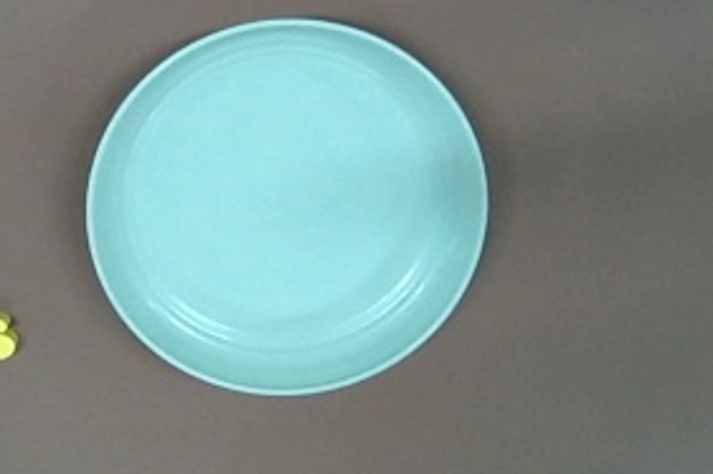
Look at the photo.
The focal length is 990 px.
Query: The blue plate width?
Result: About 19.7cm
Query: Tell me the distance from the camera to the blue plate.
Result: About 50.1cm
